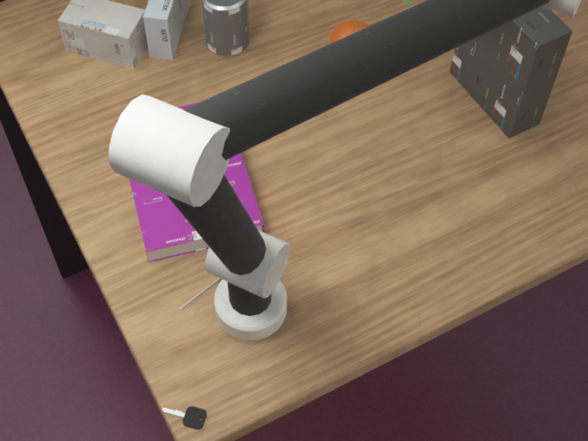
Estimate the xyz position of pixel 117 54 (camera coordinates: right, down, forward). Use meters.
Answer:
(-0.286, -0.269, 1.495)

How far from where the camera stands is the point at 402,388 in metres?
2.16

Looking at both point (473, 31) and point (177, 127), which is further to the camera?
point (473, 31)

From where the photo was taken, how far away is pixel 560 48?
4.282ft

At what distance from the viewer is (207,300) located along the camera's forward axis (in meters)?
1.27

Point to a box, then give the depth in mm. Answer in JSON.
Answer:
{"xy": [104, 31], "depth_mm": 1462}

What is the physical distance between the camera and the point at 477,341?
222.7cm

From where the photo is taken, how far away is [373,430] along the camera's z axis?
2.10m

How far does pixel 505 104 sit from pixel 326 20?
36.0 cm

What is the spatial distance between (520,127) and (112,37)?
2.160ft

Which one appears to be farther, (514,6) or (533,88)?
(533,88)

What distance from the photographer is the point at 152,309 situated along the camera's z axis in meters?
1.26

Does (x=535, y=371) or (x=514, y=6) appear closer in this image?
(x=514, y=6)

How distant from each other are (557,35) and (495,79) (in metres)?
0.14

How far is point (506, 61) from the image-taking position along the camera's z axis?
4.440 ft

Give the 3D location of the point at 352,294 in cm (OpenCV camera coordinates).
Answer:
(8.1, 10.3, 127.9)

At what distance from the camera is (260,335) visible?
122.6cm

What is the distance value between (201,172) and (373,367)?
55.2cm
